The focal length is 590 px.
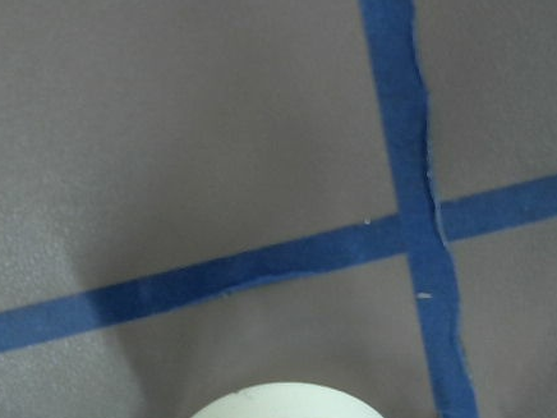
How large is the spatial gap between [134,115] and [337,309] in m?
0.070

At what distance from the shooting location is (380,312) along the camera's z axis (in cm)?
15.4

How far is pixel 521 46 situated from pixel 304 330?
86 mm

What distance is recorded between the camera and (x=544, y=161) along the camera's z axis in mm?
144

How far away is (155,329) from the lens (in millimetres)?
154

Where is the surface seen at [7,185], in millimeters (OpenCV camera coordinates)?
(-65, -5, 141)

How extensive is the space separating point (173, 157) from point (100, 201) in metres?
0.021

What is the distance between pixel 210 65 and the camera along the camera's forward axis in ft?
0.437

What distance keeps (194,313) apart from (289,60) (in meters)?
0.068

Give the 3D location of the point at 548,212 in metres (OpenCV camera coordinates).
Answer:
(0.067, 0.001, 0.148)

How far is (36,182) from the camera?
0.462ft

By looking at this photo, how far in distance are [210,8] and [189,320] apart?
0.252ft

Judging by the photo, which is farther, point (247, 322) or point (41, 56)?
point (247, 322)

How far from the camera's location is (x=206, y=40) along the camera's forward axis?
131 millimetres

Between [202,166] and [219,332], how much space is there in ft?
0.146

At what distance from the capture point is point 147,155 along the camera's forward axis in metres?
0.139

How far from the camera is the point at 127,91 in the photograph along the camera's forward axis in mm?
135

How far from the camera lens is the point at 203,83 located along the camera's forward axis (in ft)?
0.441

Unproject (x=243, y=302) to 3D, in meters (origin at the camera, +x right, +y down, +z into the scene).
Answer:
(-0.009, 0.024, 0.152)

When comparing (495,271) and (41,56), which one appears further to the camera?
(495,271)
